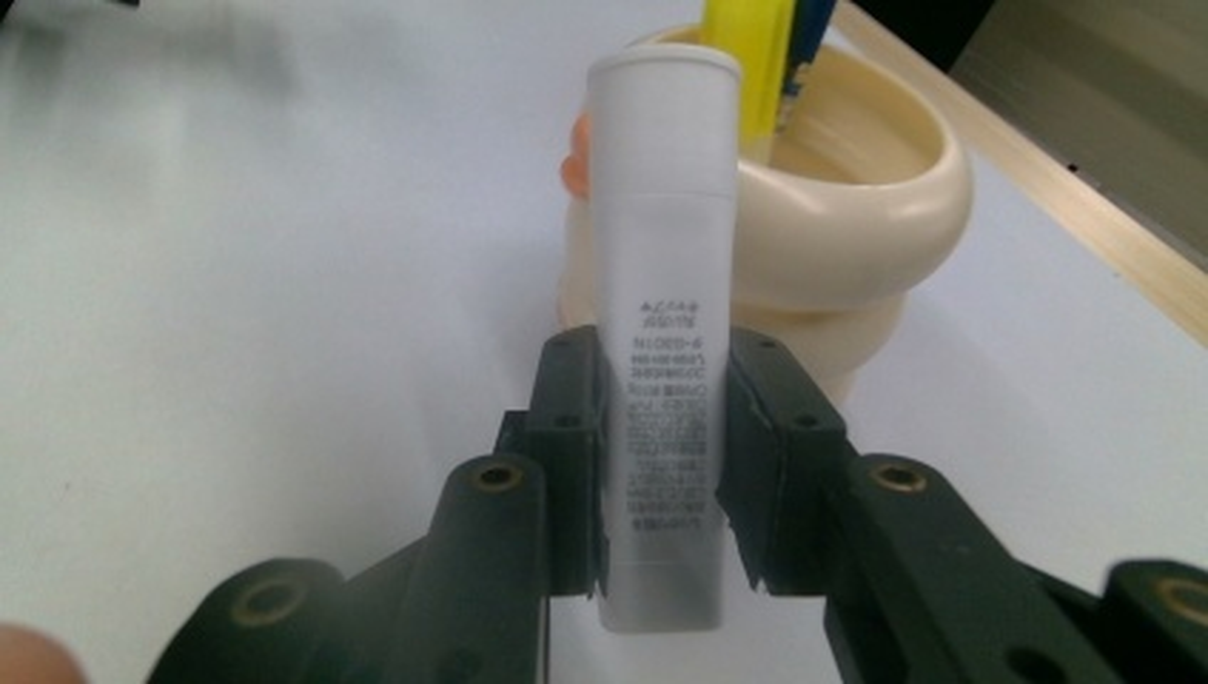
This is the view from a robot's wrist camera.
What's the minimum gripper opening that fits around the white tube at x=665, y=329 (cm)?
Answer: 1.7
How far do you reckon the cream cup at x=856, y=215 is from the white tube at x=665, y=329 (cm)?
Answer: 7.5
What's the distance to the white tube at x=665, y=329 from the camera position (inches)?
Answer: 3.1
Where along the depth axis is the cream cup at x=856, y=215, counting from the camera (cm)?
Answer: 13.2
